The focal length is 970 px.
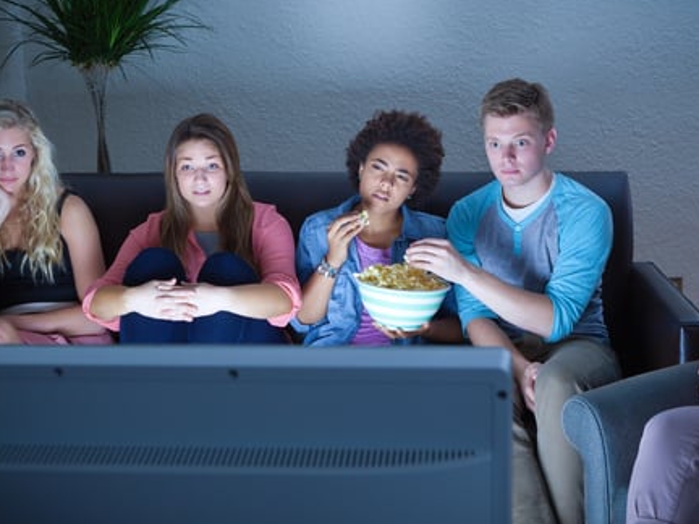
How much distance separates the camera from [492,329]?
2.32 m

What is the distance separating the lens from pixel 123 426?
65 centimetres

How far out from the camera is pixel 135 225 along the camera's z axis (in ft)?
9.17

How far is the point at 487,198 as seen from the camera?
2526mm

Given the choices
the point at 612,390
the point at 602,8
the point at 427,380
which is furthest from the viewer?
the point at 602,8

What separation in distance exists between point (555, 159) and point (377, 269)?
5.92 feet

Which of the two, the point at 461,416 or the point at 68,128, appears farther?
the point at 68,128

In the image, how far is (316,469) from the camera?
637 millimetres

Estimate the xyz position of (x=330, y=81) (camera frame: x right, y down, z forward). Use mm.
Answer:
(-70, -681, 3676)

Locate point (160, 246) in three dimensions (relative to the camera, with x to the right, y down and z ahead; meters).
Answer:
(-0.47, -0.04, 2.44)

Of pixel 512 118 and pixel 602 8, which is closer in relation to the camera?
pixel 512 118

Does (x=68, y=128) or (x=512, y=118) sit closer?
(x=512, y=118)

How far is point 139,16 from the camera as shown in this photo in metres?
3.28

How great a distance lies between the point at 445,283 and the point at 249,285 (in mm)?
453

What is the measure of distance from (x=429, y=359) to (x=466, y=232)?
1.91 metres

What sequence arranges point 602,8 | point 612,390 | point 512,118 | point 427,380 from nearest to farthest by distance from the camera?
point 427,380 < point 612,390 < point 512,118 < point 602,8

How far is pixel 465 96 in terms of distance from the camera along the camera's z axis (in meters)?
3.68

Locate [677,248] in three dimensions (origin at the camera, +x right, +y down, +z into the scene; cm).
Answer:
(130, -5, 383)

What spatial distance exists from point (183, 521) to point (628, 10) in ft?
11.0

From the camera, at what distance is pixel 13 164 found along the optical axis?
2505mm

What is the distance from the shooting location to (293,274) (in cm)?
244

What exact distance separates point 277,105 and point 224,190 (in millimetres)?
1316

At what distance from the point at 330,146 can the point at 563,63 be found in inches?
36.7
